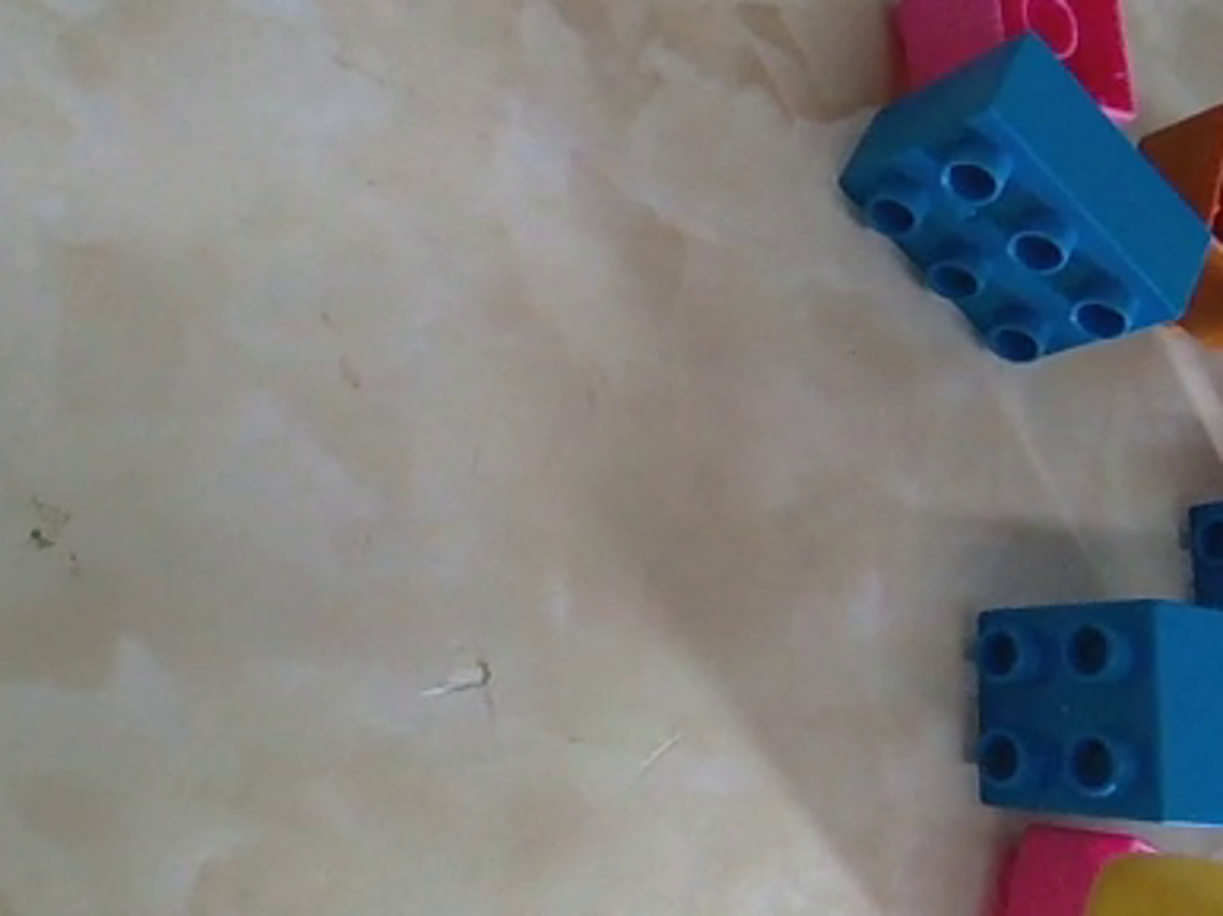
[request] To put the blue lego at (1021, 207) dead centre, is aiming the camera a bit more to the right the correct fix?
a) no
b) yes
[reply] b
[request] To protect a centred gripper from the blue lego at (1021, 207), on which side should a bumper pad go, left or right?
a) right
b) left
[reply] a
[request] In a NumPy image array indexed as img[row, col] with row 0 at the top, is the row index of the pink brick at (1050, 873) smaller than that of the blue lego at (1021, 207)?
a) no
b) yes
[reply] a
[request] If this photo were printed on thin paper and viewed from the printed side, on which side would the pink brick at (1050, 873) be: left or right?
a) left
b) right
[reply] b
